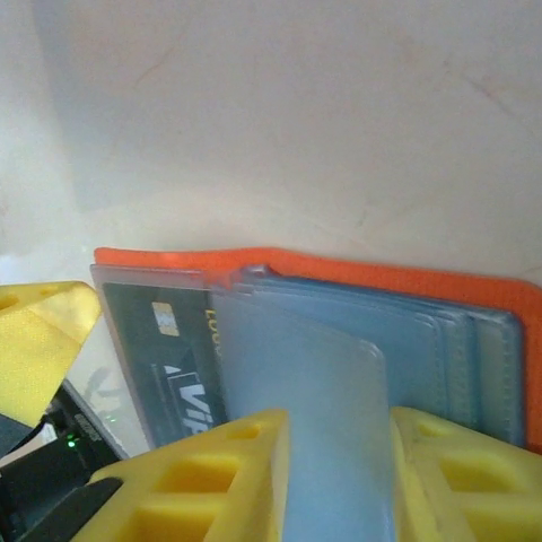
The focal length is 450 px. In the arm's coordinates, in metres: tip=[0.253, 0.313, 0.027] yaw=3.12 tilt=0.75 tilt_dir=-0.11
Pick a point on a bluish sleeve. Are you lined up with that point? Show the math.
Bluish sleeve: pixel (312, 373)
Spot straight below the gripper: (369, 406)
Error right in the picture ≈ -0.017 m
Error up in the picture ≈ 0.001 m
Picture right, in the arm's axes = (cos(yaw), sin(yaw)) = (cos(3.12), sin(3.12)) = (-1.000, 0.022)
Picture up, in the arm's axes = (-sin(yaw), cos(yaw)) = (-0.022, -1.000)
Move = error right * picture right + error up * picture up = -0.017 * (-1.000, 0.022) + 0.001 * (-0.022, -1.000) = (0.017, -0.001) m
New position = tip + move = (0.253, 0.313) + (0.017, -0.001) = (0.270, 0.312) m
Length of the move = sqrt(0.017^2 + (-0.001)^2) = 0.017 m
Lined up (within 0.02 m)? 0.017 < 0.02, so yes
